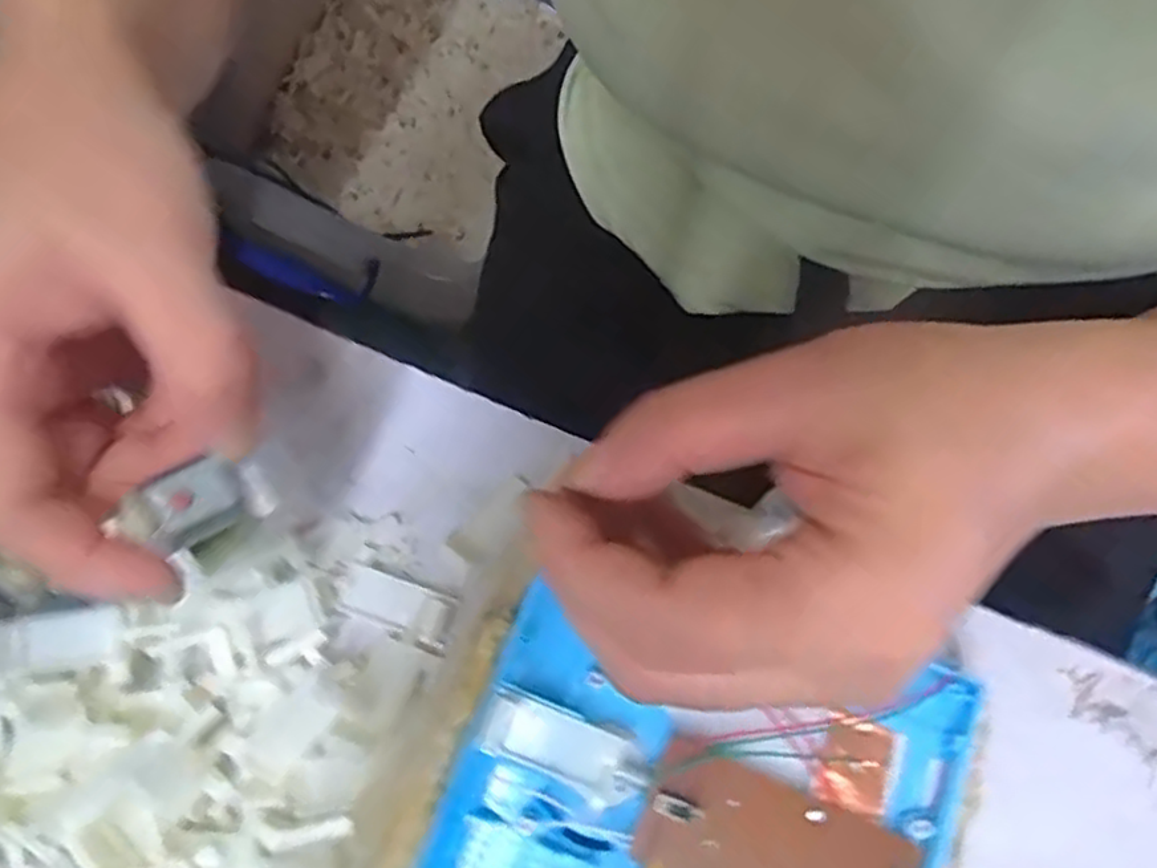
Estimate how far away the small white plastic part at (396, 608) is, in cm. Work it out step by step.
Edges: (338, 582), (448, 627)
Actual size ≈ 4.2 cm
Size in the image = √((448 - 338)² + (627 - 582)²) = 119 px
Focal length ≈ 840 px
Depth = focal length × actual size / size in the image = 840 × 4.2 / 119 = 29.6 cm
